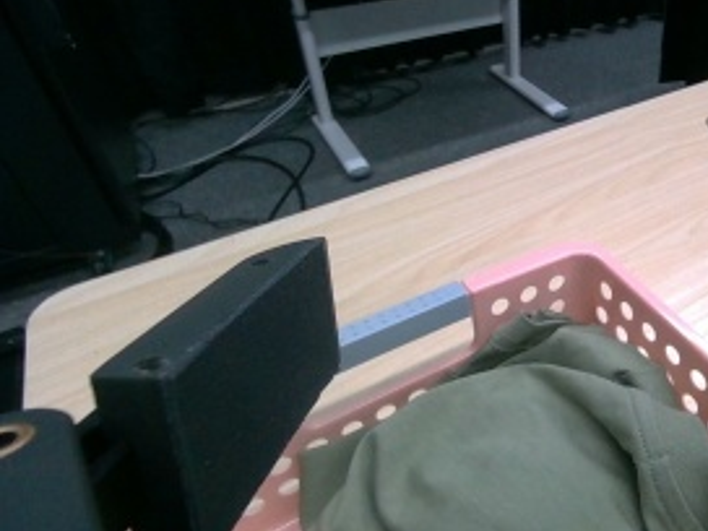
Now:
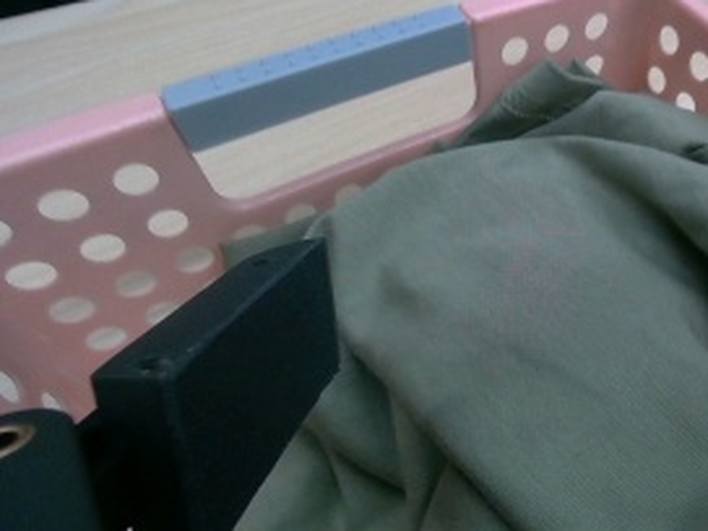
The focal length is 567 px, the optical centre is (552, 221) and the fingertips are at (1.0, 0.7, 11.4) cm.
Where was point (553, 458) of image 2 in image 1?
out of view
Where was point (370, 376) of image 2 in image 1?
out of view
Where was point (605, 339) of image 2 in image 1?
[555, 518]
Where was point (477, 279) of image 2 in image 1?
[473, 476]
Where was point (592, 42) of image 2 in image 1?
[554, 293]
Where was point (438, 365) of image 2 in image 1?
out of view
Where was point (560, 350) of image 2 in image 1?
[526, 527]
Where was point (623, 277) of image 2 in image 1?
[570, 471]
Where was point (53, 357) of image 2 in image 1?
out of view
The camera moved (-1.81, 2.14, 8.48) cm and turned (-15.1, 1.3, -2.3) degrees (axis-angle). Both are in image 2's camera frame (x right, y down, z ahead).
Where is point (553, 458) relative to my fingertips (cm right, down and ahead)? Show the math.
Match in image 1: out of view, so can't triangulate
Estimated depth ~ 11.0 cm
Right of the camera = (x - centre x) * depth / focal length = (553 - 552) * 11.0 / 567 = 0.0 cm
Down from the camera = (y - centre y) * depth / focal length = (458 - 221) * 11.0 / 567 = 4.6 cm
Offset = (right, down, depth) - fingertips = (0.0, 4.6, 11.0) - (1.0, 0.7, 11.4) = (-1.0, 3.9, -0.4) cm
If I closed now, would that point be between the fingertips? no
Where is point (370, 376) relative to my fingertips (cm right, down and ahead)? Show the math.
Match in image 1: out of view, so can't triangulate
Estimated depth ~ 14.5 cm
Right of the camera = (x - centre x) * depth / focal length = (370 - 552) * 14.5 / 567 = -4.7 cm
Down from the camera = (y - centre y) * depth / focal length = (376 - 221) * 14.5 / 567 = 4.0 cm
Offset = (right, down, depth) - fingertips = (-4.7, 4.0, 14.5) - (1.0, 0.7, 11.4) = (-5.7, 3.3, 3.1) cm
If I closed now, would that point be between the fingertips? no
